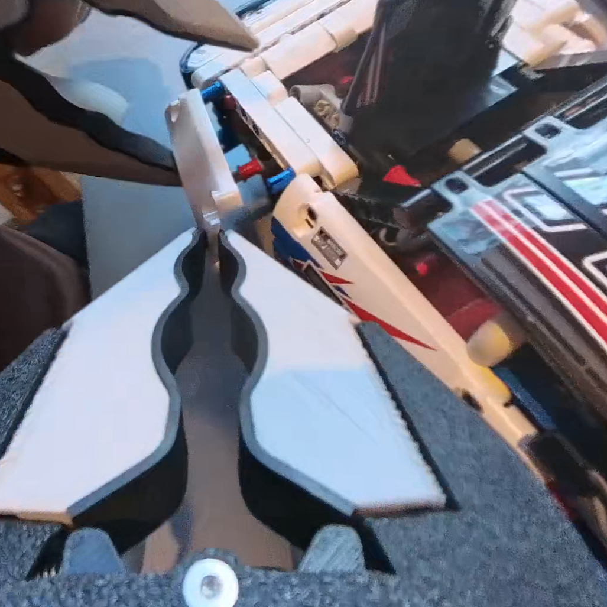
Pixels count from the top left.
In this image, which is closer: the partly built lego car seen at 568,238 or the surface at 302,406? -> The surface at 302,406, it seems.
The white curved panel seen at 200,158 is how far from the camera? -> Somewhere near 14.9 cm.
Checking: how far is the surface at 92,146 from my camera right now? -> Roughly 14.6 cm.
